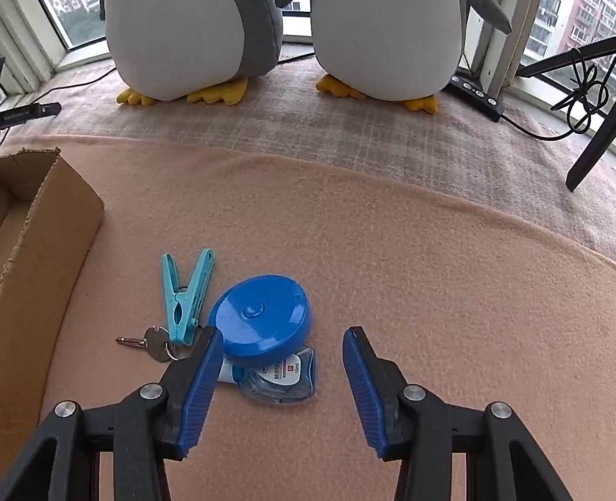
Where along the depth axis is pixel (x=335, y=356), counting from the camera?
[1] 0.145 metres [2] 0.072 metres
1

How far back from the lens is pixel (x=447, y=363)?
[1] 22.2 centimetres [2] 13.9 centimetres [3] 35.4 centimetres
2

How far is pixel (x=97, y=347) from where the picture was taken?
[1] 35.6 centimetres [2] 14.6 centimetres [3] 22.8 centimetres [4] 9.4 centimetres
2

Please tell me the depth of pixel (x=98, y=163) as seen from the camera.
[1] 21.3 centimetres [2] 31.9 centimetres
1

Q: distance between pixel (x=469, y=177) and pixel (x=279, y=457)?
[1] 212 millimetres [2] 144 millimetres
1

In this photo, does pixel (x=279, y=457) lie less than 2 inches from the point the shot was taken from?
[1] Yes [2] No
2

